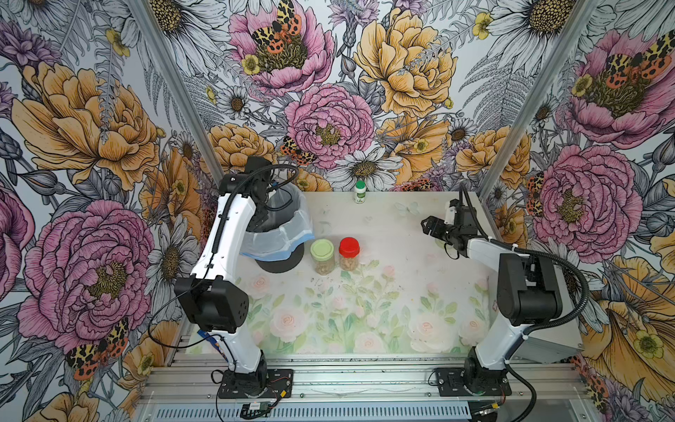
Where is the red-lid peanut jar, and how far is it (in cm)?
(349, 247), 92.8 cm
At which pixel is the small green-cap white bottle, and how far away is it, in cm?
(360, 187), 113.3 cm
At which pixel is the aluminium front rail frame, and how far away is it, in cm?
(324, 391), 74.5 cm
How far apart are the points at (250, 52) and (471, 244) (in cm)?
86.5
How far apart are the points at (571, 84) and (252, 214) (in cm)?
97.8
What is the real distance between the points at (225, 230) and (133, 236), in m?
0.400
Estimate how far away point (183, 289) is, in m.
0.448
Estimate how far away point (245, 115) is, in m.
0.980
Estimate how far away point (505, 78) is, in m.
0.890
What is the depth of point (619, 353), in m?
0.657
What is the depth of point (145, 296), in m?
0.754
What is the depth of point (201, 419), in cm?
70.6
